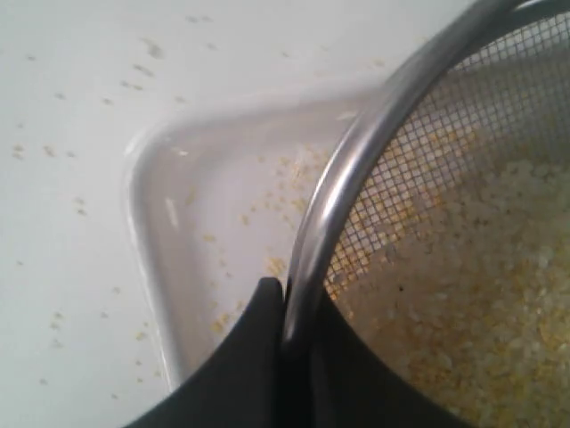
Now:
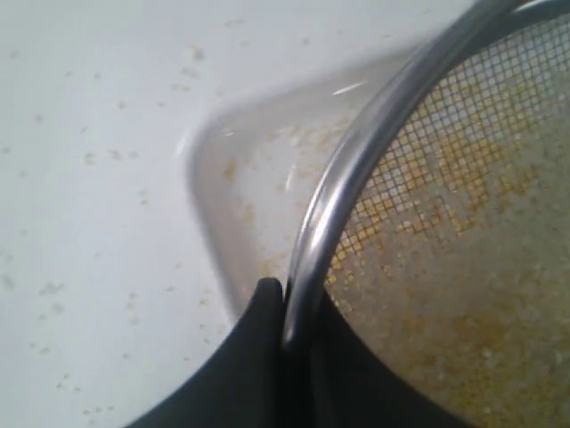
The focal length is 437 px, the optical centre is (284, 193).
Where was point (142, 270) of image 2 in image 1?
[76, 292]
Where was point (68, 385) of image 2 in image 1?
out of view
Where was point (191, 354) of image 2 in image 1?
[120, 390]
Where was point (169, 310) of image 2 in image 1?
[102, 340]
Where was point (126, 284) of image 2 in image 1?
[55, 305]
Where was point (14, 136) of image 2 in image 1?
out of view
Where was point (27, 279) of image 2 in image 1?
out of view
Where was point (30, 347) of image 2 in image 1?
out of view
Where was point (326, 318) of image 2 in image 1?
on the gripper
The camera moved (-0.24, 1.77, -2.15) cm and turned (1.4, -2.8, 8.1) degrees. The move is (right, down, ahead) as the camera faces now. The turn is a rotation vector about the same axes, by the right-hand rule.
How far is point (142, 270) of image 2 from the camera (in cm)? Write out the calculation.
Match in image 1: (76, 292)
Lens distortion: small
With the camera's turn undone = (76, 292) rotated by (-1.4, 2.8, -8.1) degrees = (117, 328)
Disparity in y = 328 - 270 = 58 px
Pixels from centre = 328 - 193 = 135 px
Depth = (focal length * move down - pixels from centre * move ahead) / disparity = (437 * 1.77 - 135 * (-2.15)) / 58 = (773.49 - (-290.25)) / 58 = 1063.74 / 58 = 18.3 cm
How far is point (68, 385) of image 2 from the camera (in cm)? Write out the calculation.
Match in image 1: out of view, so can't triangulate
Depth ≈ 19.2 cm
